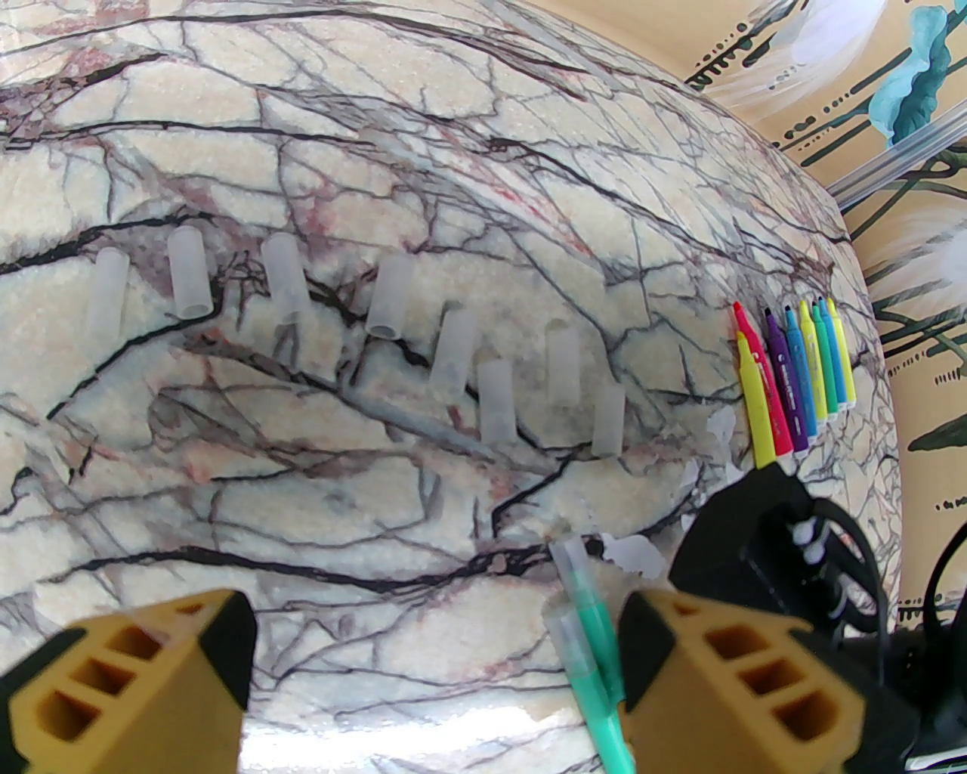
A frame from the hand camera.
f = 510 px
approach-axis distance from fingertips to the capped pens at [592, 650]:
55 millimeters
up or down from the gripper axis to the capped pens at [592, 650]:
down
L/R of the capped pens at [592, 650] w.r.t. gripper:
right
